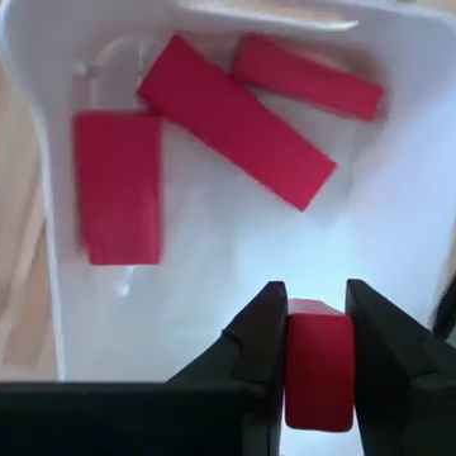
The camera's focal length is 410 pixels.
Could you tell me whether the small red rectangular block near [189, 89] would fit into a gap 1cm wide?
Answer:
No
